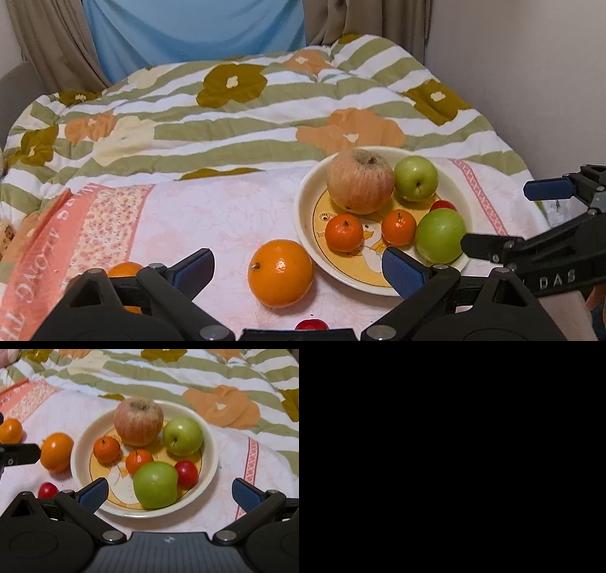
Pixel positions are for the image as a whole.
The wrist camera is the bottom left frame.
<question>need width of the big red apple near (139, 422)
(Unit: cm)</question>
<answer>Roughly 6.8 cm.</answer>
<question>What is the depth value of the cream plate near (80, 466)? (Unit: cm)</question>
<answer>Roughly 24.2 cm.</answer>
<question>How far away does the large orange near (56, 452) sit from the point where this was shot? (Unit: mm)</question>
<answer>Roughly 231 mm.</answer>
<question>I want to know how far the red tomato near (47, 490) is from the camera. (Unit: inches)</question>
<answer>Roughly 8.3 in.</answer>
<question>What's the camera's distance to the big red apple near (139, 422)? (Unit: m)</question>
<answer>Roughly 0.245 m.</answer>
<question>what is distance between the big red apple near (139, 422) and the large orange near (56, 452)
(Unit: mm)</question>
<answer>Roughly 122 mm.</answer>
